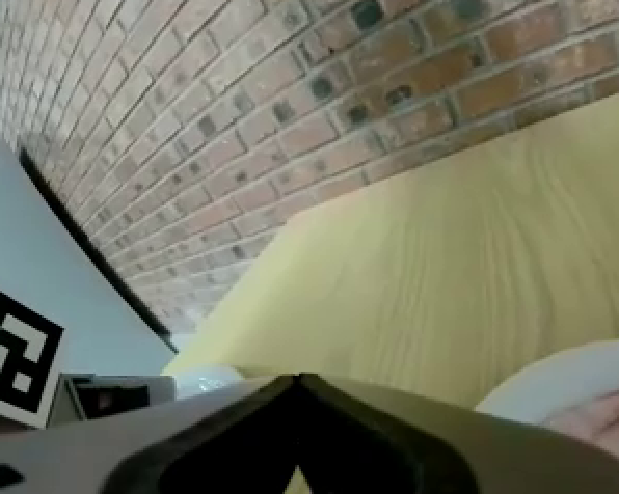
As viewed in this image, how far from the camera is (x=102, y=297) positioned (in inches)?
45.99

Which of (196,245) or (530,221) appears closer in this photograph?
(530,221)

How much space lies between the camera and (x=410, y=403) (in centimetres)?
8.8

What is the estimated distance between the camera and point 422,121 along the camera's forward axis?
43.9 centimetres

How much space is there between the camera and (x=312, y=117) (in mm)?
503

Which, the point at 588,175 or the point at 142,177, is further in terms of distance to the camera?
the point at 142,177

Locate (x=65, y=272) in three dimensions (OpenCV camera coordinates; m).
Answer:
(-0.969, 0.122, 1.059)

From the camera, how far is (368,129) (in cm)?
48.2

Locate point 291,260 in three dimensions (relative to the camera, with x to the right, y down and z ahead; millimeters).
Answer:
(-25, 20, 455)

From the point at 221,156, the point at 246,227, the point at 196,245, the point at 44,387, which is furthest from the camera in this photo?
the point at 196,245

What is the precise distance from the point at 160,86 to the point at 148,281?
2.708ft

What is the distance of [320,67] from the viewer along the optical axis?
1.456ft

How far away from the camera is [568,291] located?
0.558ft

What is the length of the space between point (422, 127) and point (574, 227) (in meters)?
0.297

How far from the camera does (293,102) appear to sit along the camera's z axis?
1.636 ft

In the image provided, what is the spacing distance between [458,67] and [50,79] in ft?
3.471

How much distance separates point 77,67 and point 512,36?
94.7cm

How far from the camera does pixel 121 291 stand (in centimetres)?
136.0

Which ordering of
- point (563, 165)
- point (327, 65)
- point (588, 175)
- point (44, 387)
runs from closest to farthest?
point (44, 387), point (588, 175), point (563, 165), point (327, 65)

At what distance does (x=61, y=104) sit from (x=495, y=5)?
1092 millimetres

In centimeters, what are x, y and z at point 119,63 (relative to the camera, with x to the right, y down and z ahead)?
(-43.2, -41.1, 57.0)

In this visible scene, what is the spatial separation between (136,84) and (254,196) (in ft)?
1.241
